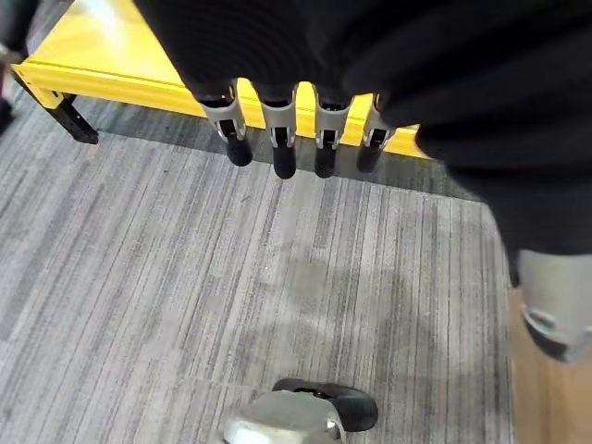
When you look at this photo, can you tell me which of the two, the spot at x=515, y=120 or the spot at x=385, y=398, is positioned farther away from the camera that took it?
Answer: the spot at x=385, y=398
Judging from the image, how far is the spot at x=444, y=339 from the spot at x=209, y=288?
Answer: 466 mm
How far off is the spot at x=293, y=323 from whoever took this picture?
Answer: 555 mm
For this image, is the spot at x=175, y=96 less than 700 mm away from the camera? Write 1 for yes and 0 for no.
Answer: 1
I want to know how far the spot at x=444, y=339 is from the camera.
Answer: 553 mm
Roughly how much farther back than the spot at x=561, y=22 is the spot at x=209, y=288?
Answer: 528 mm
